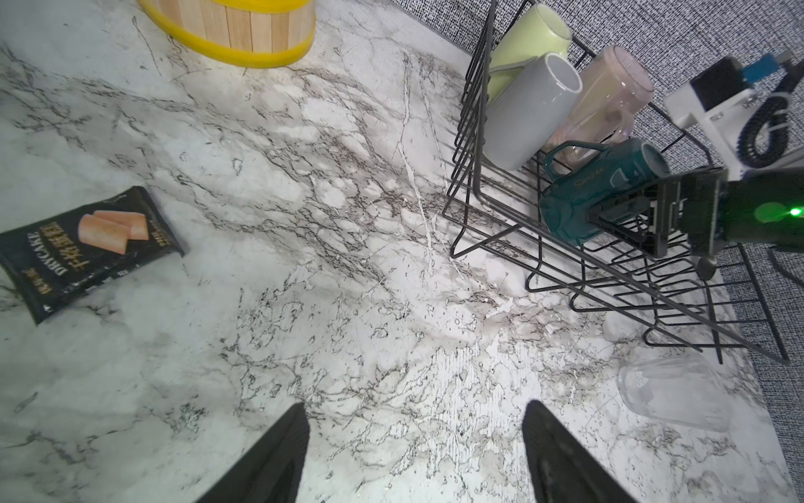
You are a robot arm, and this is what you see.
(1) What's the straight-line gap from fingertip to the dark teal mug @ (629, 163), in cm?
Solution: roughly 32.7 cm
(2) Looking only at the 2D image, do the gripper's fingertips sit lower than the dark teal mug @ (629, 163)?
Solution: yes
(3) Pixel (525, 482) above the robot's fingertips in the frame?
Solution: no
